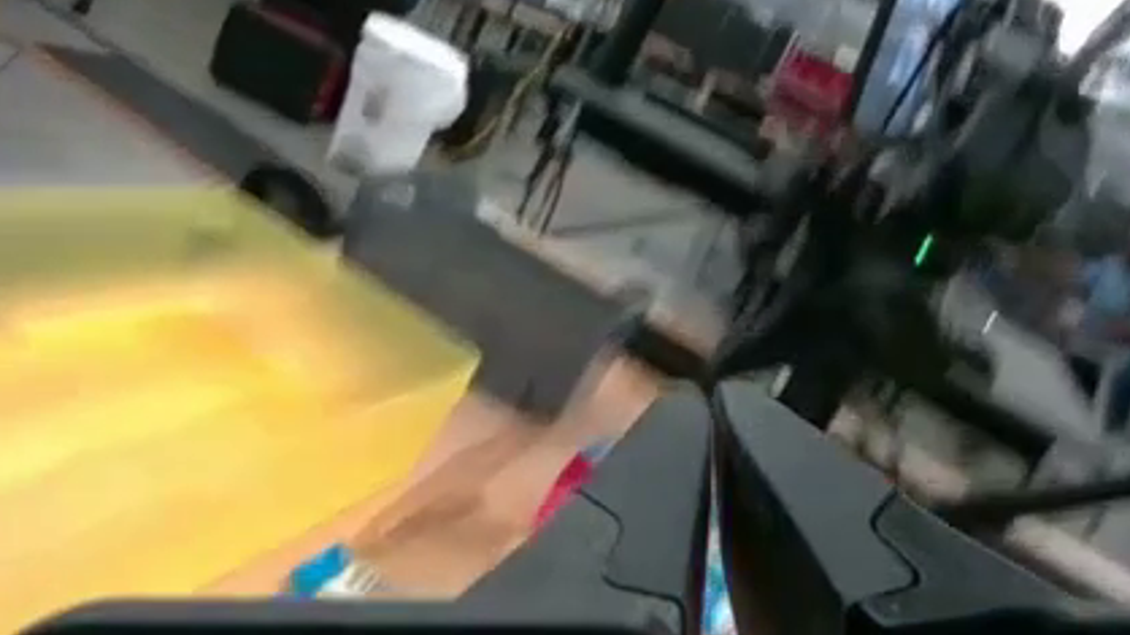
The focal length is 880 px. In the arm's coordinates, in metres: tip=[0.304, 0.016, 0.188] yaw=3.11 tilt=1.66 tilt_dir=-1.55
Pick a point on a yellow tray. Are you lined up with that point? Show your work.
Yellow tray: at (93, 382)
Where the gripper would land, going straight down: below the image
Error right in the image ≈ -0.176 m
Error up in the image ≈ 0.258 m
Image right, in the arm's axes = (cos(yaw), sin(yaw)) = (cos(3.11), sin(3.11)) = (-1.000, 0.032)
Image up, in the arm's axes = (-sin(yaw), cos(yaw)) = (-0.032, -1.000)
Move = error right × image right + error up × image up = -0.176 × (-1.000, 0.032) + 0.258 × (-0.032, -1.000) = (0.168, -0.264) m
Target = tip + move = (0.304, 0.016) + (0.168, -0.264) = (0.472, -0.248) m
Length of the move = √(0.168² + (-0.264)²) = 0.313 m
Lined up (within 0.02 m)? 0.313 ≥ 0.02, so no
